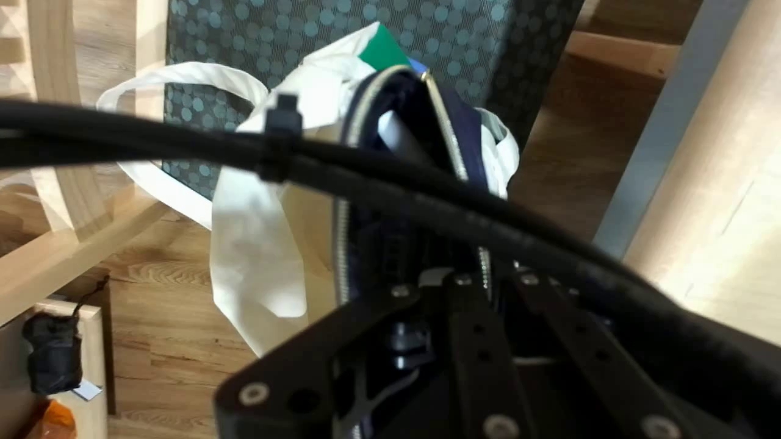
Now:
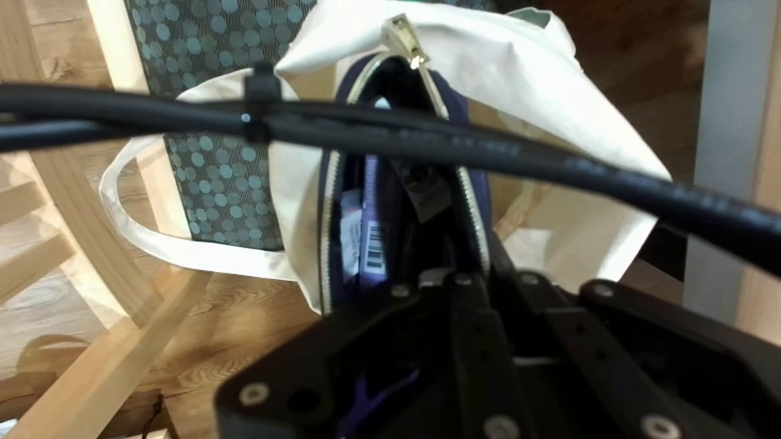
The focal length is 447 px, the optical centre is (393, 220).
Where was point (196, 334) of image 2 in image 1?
[157, 237]
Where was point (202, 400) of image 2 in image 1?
[142, 294]
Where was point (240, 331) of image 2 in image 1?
[196, 250]
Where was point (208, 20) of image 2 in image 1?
[234, 4]
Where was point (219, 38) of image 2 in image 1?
[238, 23]
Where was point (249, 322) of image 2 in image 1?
[208, 245]
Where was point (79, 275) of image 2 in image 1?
[43, 181]
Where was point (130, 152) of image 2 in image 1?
[133, 84]
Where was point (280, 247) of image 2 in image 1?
hidden
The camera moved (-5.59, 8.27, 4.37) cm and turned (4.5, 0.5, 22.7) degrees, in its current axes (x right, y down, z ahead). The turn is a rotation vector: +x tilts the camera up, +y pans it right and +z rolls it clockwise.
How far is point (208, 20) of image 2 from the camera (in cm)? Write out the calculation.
In image 1: (234, 4)
Lens distortion: small
With the camera's turn undone = (234, 4) rotated by (-4.5, -0.5, -22.7) degrees = (171, 120)
Shift in y = 120 - 20 = 100 px
Pixels from centre = 120 - 220 = -100 px
Depth = (focal length × move down - pixels from centre × move ahead) / shift = (447 × 8.27 - (-100) × 4.37) / 100 = (3696.69 - (-437)) / 100 = 4133.69 / 100 = 41.3 cm
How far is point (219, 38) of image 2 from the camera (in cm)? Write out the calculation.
In image 1: (238, 23)
Lens distortion: small
With the camera's turn undone = (238, 23) rotated by (-4.5, -0.5, -22.7) degrees = (182, 135)
Shift in y = 135 - 38 = 97 px
Pixels from centre = 135 - 220 = -85 px
Depth = (focal length × move down - pixels from centre × move ahead) / shift = (447 × 8.27 - (-85) × 4.37) / 97 = (3696.69 - (-371.45)) / 97 = 4068.14 / 97 = 41.9 cm
